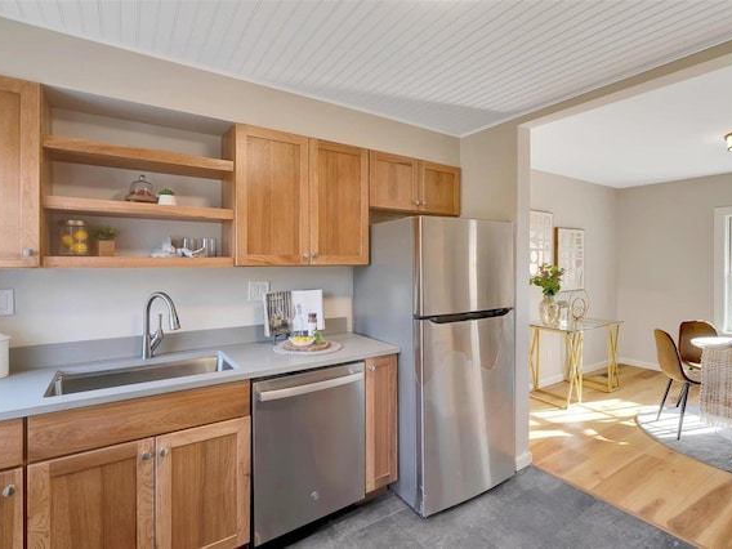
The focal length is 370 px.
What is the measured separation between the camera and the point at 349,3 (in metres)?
1.40

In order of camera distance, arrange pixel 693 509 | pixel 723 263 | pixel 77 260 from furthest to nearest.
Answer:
pixel 723 263, pixel 693 509, pixel 77 260

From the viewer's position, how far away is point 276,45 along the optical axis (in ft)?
5.58

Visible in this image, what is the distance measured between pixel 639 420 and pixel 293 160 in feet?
11.7

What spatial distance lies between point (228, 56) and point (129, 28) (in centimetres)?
40

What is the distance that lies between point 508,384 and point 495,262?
79cm

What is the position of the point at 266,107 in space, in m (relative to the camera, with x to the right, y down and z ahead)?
(-0.56, -0.93, 2.07)

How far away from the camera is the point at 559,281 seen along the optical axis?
3974 millimetres

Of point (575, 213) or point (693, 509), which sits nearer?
point (693, 509)

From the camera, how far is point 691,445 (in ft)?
8.90

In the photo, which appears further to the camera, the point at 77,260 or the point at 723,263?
the point at 723,263

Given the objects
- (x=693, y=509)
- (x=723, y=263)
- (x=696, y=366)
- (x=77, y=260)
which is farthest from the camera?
(x=723, y=263)

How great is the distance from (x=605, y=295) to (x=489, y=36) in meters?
4.36

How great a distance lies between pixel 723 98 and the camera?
219 centimetres

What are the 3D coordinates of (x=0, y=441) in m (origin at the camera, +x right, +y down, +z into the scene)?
(-1.21, 0.56, 1.26)

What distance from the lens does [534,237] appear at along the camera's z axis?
153 inches

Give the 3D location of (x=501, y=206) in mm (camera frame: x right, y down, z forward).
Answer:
(929, -460, 2469)

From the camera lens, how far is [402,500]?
2.14 m

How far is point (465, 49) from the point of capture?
1691 millimetres

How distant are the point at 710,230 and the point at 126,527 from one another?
5776 millimetres

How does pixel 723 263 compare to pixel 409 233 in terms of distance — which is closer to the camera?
pixel 409 233

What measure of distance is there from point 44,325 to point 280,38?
1704mm

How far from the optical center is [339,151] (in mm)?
2208
